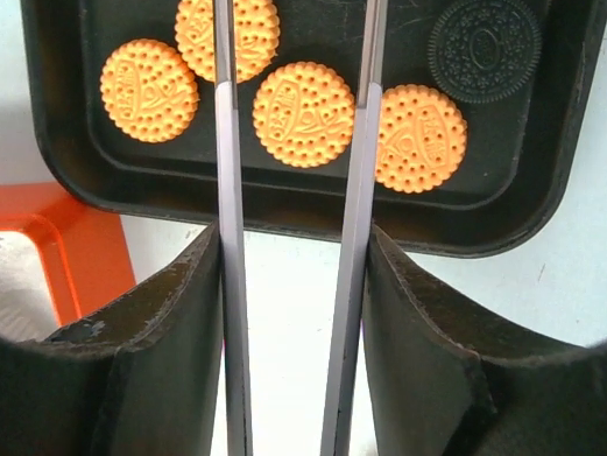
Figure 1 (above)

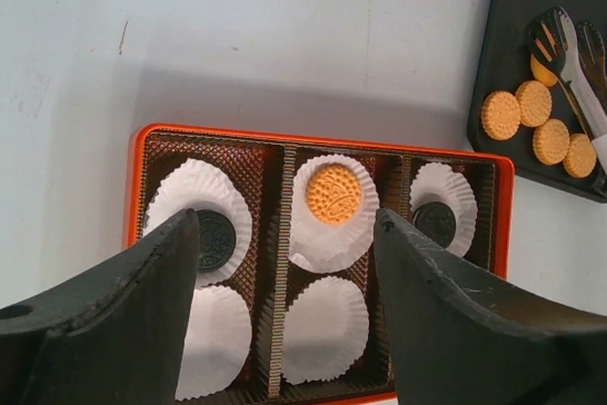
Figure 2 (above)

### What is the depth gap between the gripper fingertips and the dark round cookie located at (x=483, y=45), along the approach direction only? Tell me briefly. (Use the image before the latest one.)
Approx. 3.5 in.

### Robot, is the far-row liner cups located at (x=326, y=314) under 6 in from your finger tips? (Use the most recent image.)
no

